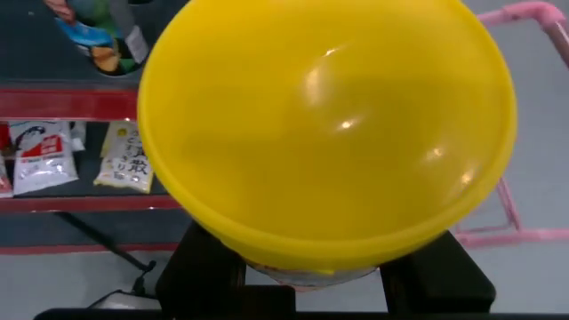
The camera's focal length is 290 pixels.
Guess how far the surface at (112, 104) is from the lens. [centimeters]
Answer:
Approximately 35.3 centimeters.
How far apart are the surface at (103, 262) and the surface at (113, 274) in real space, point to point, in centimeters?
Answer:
Approximately 5.6 centimeters.
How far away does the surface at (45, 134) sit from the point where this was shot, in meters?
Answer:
Approximately 0.703 meters.
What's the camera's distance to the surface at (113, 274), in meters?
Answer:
Approximately 1.041 meters.
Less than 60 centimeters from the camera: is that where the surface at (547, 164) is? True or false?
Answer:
False.
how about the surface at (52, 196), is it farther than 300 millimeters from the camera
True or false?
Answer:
True.
